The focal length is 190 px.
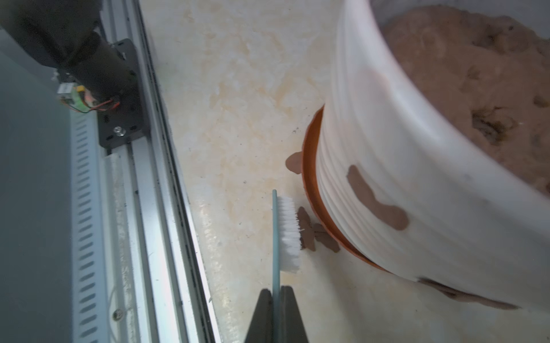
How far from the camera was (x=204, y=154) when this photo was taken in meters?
0.260

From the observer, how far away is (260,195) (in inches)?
9.16

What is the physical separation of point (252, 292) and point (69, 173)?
0.987ft

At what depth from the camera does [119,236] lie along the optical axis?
0.770ft

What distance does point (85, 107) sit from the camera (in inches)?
11.52

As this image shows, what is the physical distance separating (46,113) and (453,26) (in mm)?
525

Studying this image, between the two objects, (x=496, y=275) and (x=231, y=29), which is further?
(x=231, y=29)

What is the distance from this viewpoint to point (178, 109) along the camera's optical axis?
29.0 centimetres

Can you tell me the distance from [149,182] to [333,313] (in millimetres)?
260

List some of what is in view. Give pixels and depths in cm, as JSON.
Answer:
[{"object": "metal rail", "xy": [125, 207], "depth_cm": 24.7}, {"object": "teal-backed brush", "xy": [285, 231], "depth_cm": 11.0}]

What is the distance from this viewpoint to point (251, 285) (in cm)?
20.2

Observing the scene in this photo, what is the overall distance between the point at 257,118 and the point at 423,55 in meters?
0.187

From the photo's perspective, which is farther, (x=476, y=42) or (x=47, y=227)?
(x=47, y=227)

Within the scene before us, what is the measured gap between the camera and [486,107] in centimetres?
11.0

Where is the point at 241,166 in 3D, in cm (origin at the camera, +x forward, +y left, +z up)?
(24.8, 3.9, 1.6)

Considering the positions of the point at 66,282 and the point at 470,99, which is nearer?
the point at 470,99

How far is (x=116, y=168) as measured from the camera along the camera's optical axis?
267 mm

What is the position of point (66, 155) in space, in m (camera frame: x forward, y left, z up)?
(0.284, 0.303, 0.034)
